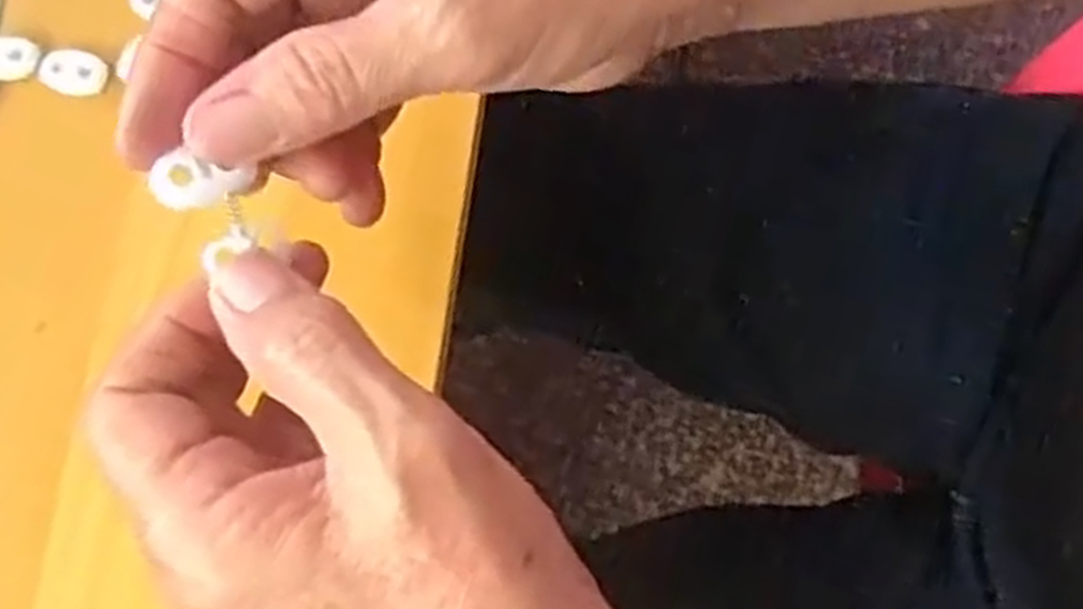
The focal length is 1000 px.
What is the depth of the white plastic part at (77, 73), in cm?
35.4
